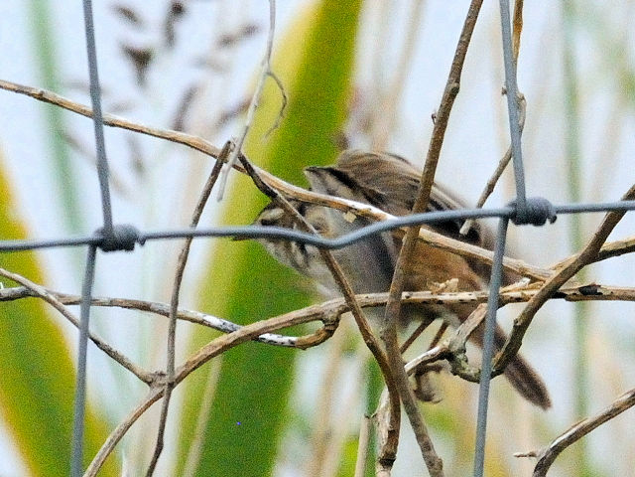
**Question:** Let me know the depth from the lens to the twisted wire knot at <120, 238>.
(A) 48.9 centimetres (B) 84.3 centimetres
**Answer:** (A)

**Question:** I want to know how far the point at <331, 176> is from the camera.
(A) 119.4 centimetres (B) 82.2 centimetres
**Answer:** (B)

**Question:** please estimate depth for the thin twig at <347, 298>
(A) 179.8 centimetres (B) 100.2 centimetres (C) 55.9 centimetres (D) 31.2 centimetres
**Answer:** (C)

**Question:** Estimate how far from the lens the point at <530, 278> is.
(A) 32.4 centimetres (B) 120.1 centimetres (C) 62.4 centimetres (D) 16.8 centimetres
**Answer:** (C)

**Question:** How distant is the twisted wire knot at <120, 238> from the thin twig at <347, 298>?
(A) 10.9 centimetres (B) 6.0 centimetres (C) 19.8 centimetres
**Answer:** (A)

